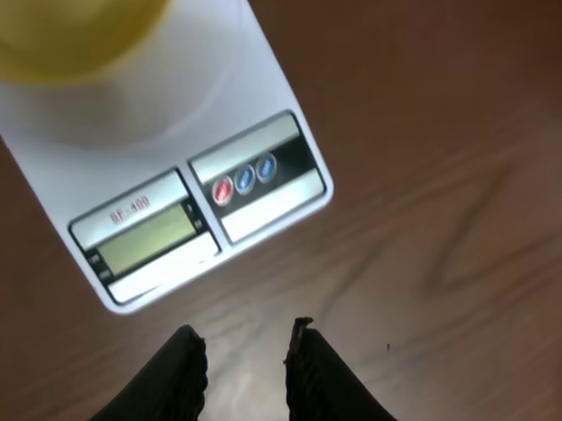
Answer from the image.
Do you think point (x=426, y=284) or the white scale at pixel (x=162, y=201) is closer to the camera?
Going with the white scale at pixel (x=162, y=201).
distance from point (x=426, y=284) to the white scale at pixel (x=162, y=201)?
Approximately 18.6 cm.
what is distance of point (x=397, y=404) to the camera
Around 27.8 cm.
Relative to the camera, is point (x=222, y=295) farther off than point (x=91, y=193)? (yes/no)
Yes
